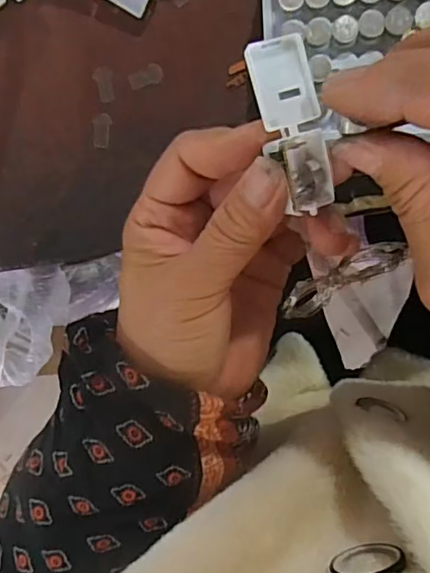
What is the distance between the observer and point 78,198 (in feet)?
1.00

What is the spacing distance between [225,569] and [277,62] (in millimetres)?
178

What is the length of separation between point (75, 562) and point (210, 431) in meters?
0.09

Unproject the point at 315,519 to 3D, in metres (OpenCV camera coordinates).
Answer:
(0.041, 0.096, 0.219)

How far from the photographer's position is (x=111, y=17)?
297 mm

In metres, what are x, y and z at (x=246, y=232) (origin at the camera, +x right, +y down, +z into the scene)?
(0.011, -0.019, 0.194)

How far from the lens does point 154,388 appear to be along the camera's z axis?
216mm

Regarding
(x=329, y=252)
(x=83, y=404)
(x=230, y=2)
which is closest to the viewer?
(x=329, y=252)

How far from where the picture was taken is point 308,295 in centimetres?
23.0

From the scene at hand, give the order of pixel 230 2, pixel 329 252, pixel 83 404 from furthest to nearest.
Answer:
1. pixel 230 2
2. pixel 83 404
3. pixel 329 252

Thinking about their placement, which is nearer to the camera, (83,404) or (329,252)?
(329,252)

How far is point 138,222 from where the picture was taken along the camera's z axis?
0.755 feet

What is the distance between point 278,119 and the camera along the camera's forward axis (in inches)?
7.39

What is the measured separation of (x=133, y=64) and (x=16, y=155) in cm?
7.9

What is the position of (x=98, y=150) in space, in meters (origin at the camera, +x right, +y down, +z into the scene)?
(-0.063, -0.072, 0.301)

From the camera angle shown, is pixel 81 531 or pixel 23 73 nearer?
pixel 81 531

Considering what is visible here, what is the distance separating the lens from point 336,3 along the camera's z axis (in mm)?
257

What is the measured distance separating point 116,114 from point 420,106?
0.653 feet

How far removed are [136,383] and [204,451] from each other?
48 millimetres

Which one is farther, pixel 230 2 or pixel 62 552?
pixel 230 2

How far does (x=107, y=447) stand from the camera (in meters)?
0.22

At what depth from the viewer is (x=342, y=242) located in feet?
0.65

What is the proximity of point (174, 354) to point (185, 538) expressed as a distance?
0.238 feet
